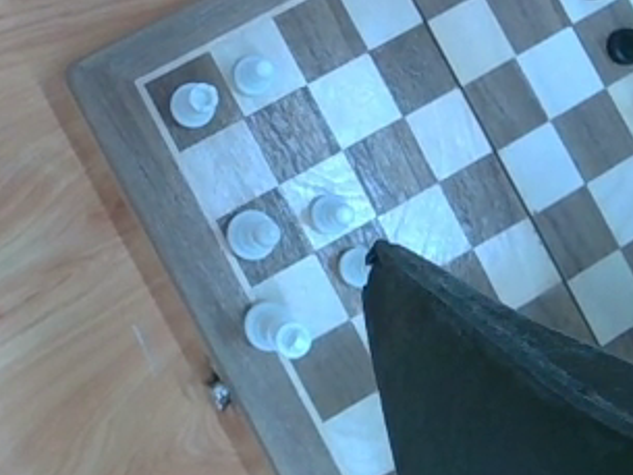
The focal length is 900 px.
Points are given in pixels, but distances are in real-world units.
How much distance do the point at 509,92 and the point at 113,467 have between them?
9.00 inches

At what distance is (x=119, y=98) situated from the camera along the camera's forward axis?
348 millimetres

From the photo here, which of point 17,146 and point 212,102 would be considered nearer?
point 212,102

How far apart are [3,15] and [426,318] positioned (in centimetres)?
29.0

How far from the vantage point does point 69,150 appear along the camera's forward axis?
366mm

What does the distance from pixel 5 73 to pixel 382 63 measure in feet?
0.52

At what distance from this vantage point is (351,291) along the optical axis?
14.90 inches

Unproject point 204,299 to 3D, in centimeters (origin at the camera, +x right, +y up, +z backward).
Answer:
(-4.5, -2.5, -36.0)

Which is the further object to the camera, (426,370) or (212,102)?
(212,102)

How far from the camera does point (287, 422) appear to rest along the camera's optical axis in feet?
1.22

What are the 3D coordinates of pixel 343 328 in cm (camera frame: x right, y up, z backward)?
(0.9, -3.6, -37.8)

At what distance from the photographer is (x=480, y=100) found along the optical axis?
1.296 ft

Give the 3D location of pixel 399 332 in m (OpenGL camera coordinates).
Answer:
(0.011, -0.014, -0.139)

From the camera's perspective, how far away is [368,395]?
0.38 metres

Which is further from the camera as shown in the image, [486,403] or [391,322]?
[391,322]

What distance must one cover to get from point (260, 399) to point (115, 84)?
0.14 metres

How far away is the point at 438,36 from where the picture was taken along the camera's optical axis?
389 millimetres

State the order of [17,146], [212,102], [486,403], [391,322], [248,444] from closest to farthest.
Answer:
[486,403], [391,322], [212,102], [17,146], [248,444]

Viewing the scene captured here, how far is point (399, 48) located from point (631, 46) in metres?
0.10

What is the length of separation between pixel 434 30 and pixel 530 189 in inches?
3.06

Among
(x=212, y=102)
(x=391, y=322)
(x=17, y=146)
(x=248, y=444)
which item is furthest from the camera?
(x=248, y=444)

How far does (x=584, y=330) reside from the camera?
41.0 centimetres

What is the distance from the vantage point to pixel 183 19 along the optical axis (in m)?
0.35
